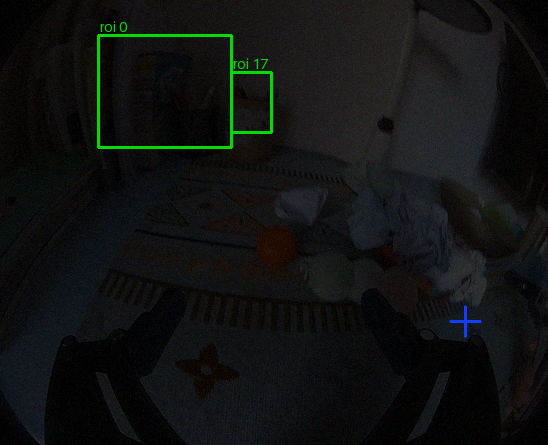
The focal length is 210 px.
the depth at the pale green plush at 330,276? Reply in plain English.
About 16.6 cm from the camera.
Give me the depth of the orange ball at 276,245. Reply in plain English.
That's 18.6 cm.
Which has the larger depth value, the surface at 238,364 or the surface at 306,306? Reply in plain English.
Farther: the surface at 306,306
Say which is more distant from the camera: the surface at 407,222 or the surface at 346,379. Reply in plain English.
Farther: the surface at 407,222
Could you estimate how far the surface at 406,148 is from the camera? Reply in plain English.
Its depth is about 41.0 cm.
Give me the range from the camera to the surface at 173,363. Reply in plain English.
It's 11.4 cm away.
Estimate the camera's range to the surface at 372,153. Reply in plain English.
Its depth is about 35.8 cm.
